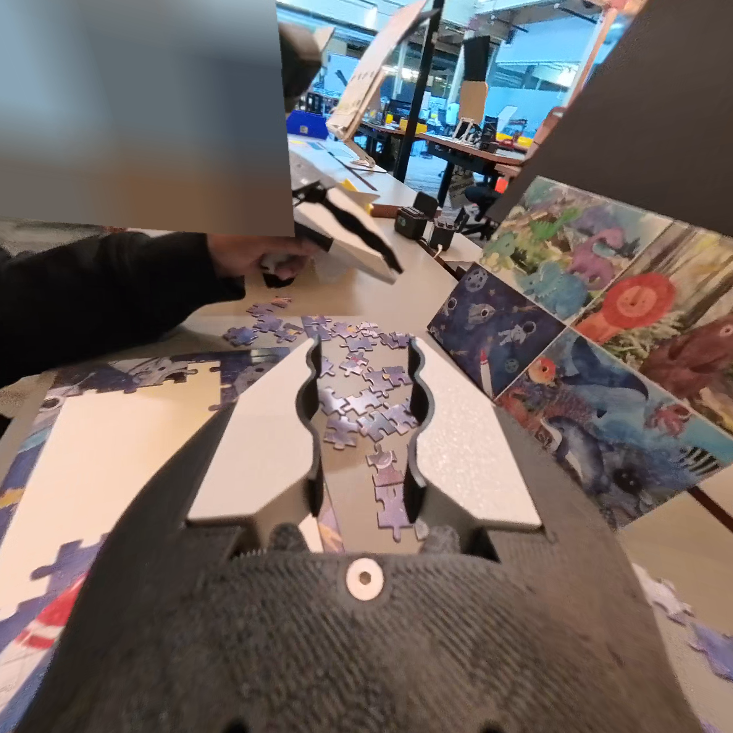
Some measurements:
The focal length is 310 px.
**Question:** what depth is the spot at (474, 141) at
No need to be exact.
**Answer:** 255 centimeters

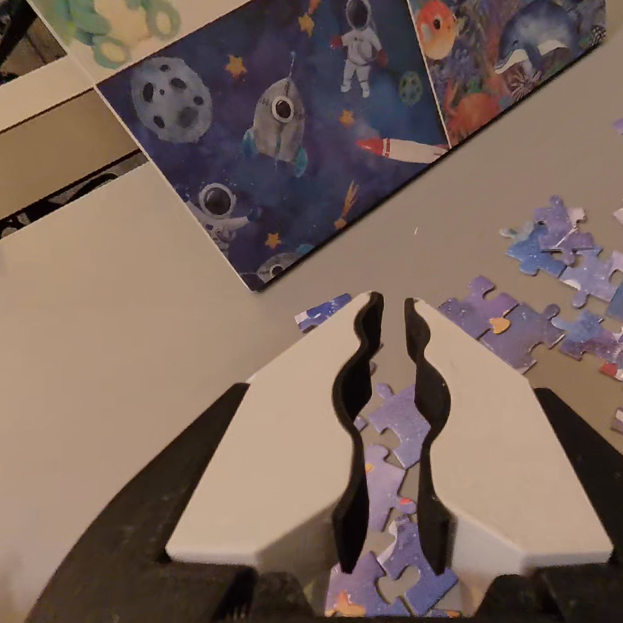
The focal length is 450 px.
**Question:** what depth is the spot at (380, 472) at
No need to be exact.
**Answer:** 19 centimeters

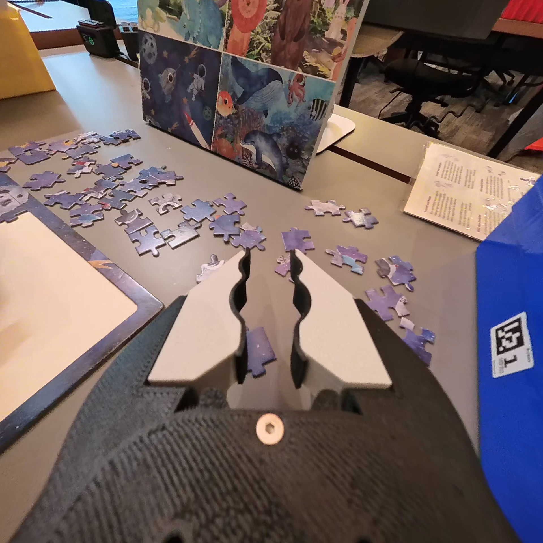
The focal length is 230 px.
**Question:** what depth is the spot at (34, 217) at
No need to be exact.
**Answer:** 24 centimeters

